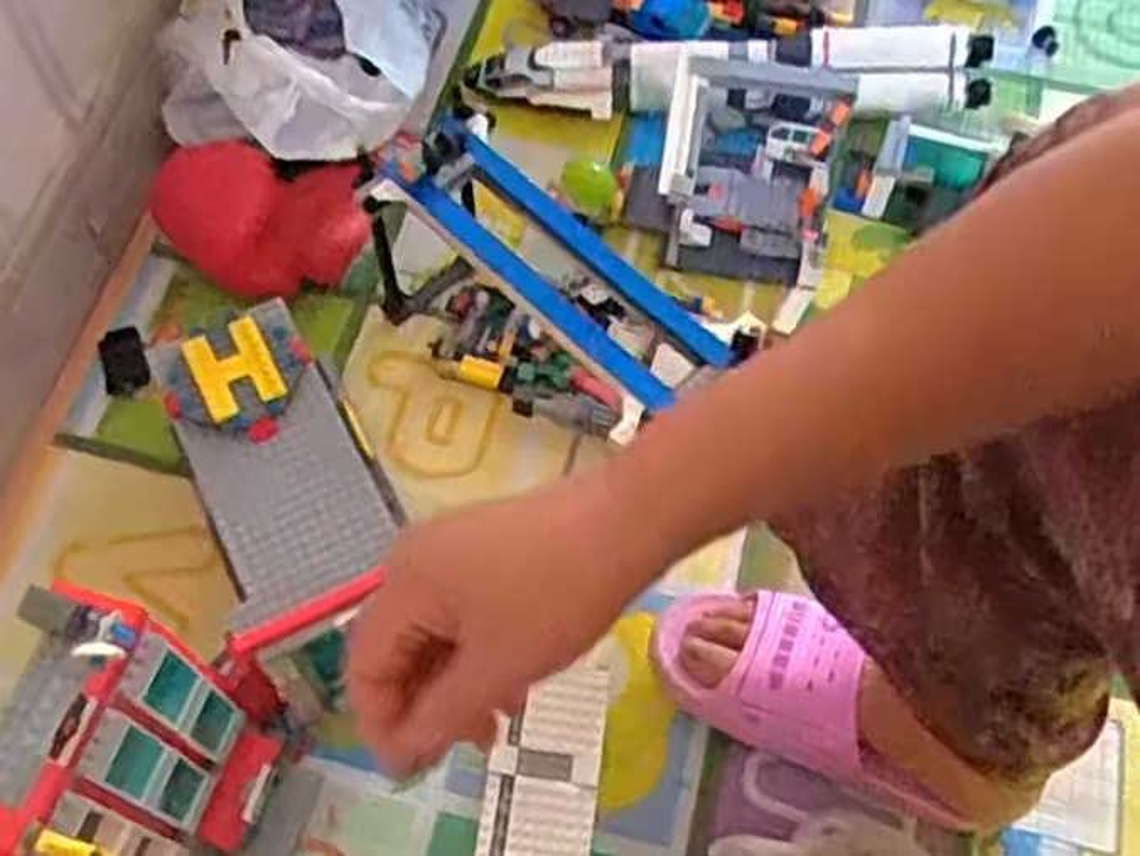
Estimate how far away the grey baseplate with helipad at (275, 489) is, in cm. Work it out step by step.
Edges: (207, 326), (329, 594)
True size ≈ 18.3 cm
Size in the image = sqrt((329 - 207)^2 + (594 - 326)^2) = 294 px
Focal length ≈ 1200 px
Distance = focal length * true size / size in the image = 1200 * 18.3 / 294 = 74.7 cm
